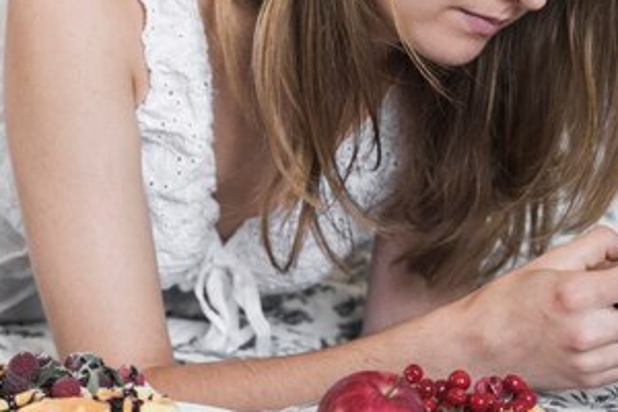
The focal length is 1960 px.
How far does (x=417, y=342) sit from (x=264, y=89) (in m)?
0.30

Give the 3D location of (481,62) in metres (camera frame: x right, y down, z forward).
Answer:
(0.17, -0.14, 1.91)

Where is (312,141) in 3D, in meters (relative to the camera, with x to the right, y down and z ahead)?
(0.00, -0.06, 1.81)

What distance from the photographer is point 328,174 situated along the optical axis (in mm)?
1831

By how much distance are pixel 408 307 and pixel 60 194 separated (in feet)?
1.63

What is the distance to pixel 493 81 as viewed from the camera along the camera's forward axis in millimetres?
1911

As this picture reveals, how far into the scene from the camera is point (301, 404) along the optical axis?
162 centimetres

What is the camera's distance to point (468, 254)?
2000 millimetres

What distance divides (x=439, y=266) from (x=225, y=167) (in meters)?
0.25

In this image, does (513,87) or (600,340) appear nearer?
(600,340)

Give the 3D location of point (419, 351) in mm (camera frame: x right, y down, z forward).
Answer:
(89, 117, 1594)

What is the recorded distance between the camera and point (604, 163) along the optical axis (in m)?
1.95

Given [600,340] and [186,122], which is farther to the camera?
[186,122]

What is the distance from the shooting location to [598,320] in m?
1.51

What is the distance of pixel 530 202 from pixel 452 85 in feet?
0.51

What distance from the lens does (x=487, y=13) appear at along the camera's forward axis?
1672mm

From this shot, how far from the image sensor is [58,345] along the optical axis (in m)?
1.70

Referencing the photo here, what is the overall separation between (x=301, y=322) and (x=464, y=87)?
340 millimetres

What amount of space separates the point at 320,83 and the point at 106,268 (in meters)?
0.27

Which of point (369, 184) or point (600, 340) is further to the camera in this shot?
point (369, 184)

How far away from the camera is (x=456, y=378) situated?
131cm
